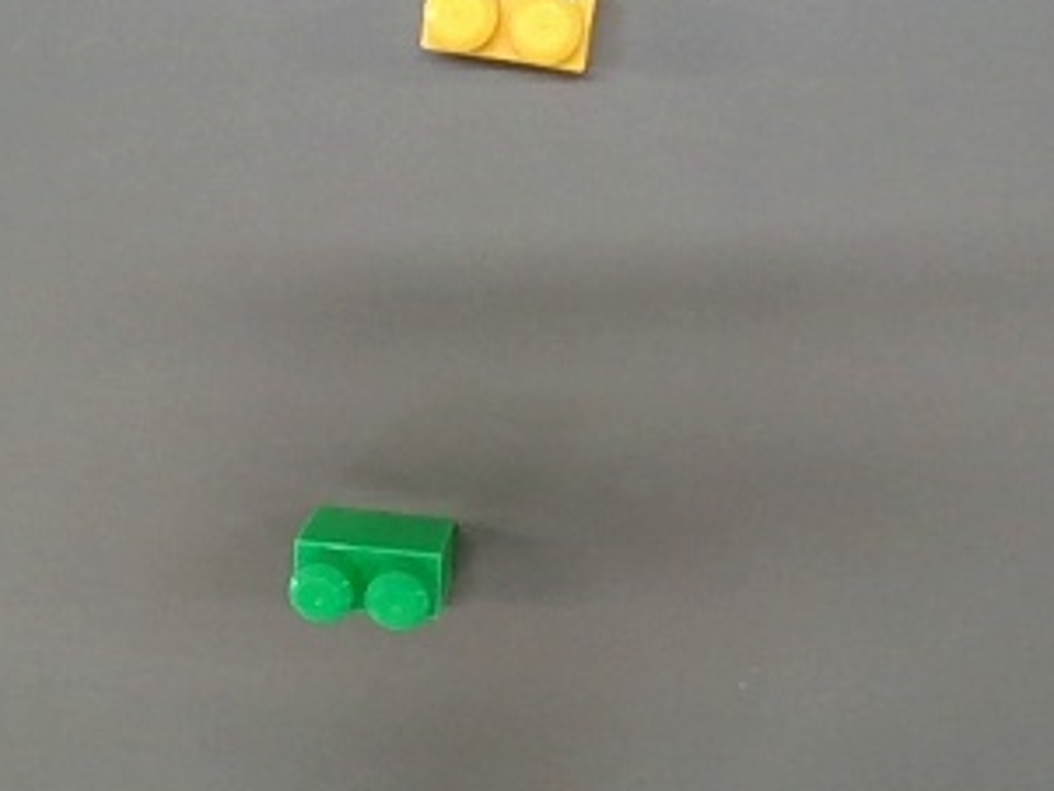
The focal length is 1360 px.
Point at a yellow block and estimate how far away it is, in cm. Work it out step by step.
Location: (495, 15)
Opposite edges: (427, 6), (589, 31)
Size in the image = √((589 − 427)² + (31 − 6)²) = 164 px
Real size ≈ 6.0 cm
Distance = focal length × real size ÷ size in the image = 1360 × 6.0 ÷ 164 = 49.8 cm
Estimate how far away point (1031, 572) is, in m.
0.580
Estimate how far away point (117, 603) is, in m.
0.618
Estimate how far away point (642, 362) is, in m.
0.570
